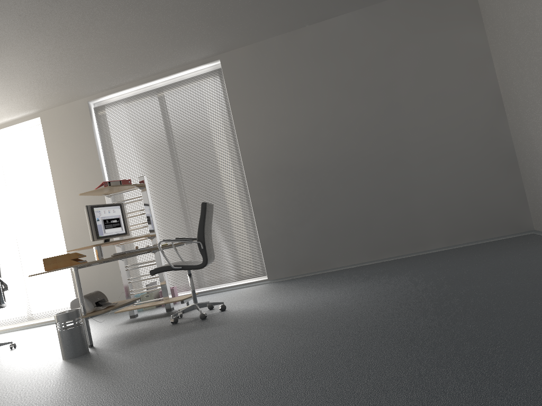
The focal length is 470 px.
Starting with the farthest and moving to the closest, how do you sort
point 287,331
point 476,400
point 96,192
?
point 96,192 > point 287,331 > point 476,400

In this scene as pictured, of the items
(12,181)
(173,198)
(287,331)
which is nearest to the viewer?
(287,331)

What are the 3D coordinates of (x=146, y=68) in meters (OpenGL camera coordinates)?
(-1.58, 1.71, -5.98)

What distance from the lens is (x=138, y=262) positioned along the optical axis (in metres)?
6.42

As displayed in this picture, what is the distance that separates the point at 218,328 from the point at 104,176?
12.0 feet

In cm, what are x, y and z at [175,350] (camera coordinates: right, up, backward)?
(-65, -102, -323)

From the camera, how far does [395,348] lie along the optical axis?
2244 millimetres

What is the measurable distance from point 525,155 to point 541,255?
4.85ft

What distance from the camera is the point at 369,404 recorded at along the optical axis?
1.69 meters

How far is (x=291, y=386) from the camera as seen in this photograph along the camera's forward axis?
2.04 m

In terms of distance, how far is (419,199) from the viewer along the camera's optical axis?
544 cm

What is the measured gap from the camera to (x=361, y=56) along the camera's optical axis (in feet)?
18.4

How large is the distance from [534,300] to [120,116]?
18.2ft

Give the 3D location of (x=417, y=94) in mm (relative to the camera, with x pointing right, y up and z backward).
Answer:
(1697, 1255, -5441)

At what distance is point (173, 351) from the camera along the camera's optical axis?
322 cm

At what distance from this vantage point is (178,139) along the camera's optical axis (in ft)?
20.6

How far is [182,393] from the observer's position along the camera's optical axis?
2271mm

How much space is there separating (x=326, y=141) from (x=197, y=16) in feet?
6.73

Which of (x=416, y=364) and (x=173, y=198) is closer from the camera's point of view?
(x=416, y=364)

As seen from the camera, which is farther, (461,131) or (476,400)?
(461,131)

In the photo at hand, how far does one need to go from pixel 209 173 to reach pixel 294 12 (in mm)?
2229

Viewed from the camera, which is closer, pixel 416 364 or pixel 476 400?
pixel 476 400

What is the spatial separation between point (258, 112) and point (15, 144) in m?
3.84
